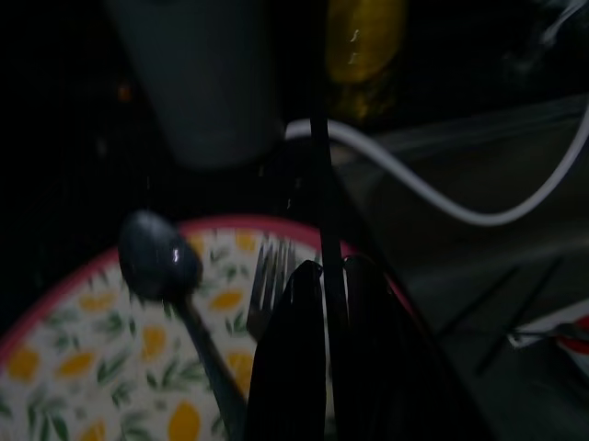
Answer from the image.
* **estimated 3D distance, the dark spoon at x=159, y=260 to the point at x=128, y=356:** 5.1 cm
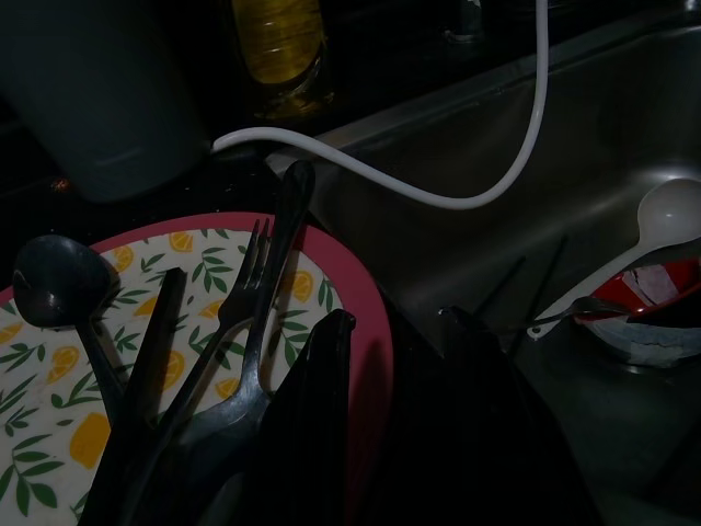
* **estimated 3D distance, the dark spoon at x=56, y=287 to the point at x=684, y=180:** 57.6 cm
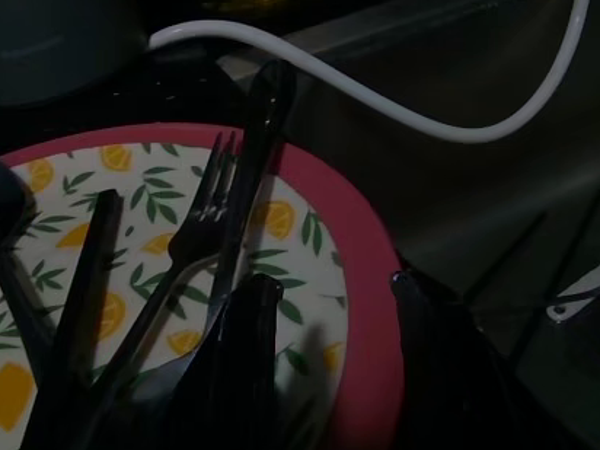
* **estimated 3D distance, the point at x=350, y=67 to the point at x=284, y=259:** 26.8 cm
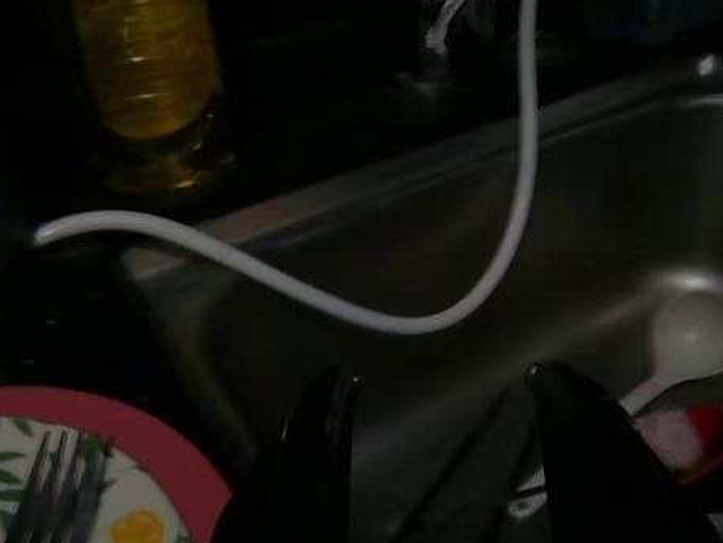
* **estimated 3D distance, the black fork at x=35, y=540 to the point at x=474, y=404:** 37.7 cm
